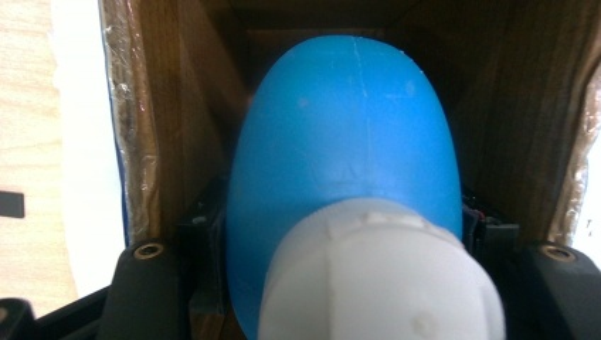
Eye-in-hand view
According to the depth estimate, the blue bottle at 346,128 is 69 millimetres from the camera.
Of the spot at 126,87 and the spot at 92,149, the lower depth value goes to the spot at 126,87.
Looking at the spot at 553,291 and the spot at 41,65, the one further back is the spot at 41,65.
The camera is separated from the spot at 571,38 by 68 millimetres.
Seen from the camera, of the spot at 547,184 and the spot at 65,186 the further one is the spot at 65,186.
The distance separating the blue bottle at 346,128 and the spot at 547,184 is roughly 43 millimetres.
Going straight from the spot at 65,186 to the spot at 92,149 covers 40 millimetres.
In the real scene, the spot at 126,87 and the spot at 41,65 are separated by 234 millimetres, point to point.
